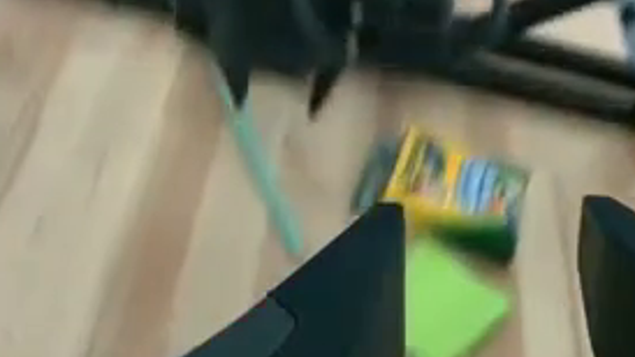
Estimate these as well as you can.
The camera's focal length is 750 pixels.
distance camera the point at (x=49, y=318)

447 millimeters

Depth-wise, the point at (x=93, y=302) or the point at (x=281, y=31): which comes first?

The point at (x=281, y=31)

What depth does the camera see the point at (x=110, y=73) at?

569 millimeters

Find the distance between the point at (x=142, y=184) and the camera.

514 millimeters

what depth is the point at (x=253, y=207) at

523 millimeters

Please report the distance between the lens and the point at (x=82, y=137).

527 millimeters

